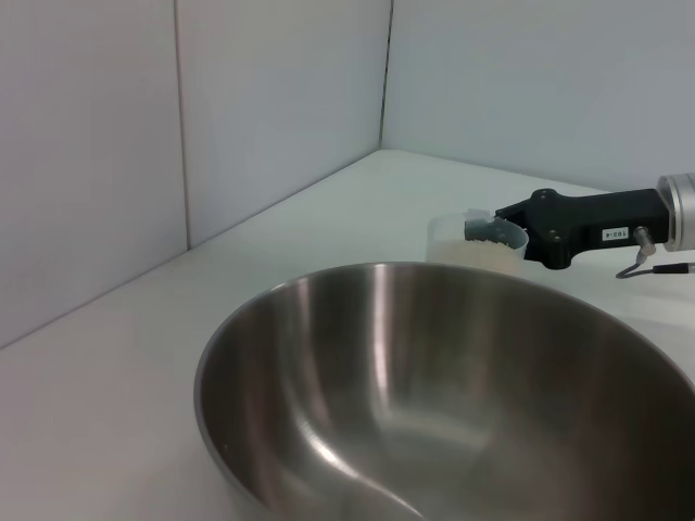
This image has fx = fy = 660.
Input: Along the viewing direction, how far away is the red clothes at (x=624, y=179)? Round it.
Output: I don't see any red clothes in this image.
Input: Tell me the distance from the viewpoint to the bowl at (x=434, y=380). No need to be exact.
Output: 392 mm from the camera.
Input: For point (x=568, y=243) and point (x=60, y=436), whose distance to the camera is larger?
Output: Point (x=568, y=243) is the more distant one.
